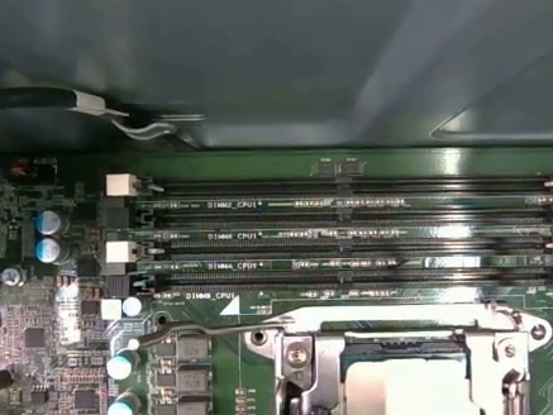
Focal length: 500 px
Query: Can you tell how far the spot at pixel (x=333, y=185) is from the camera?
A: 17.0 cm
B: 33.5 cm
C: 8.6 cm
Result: A
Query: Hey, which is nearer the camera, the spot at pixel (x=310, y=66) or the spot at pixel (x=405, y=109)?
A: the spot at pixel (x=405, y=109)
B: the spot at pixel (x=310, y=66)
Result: B
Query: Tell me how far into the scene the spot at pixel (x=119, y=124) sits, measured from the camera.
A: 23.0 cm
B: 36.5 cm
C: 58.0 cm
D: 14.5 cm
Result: D
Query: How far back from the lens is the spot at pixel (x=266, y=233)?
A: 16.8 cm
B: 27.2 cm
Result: A
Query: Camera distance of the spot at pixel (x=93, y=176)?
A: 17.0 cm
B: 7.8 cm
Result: A
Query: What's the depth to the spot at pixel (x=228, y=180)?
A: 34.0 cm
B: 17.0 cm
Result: B
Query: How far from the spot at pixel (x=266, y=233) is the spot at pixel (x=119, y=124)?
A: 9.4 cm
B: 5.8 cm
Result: B
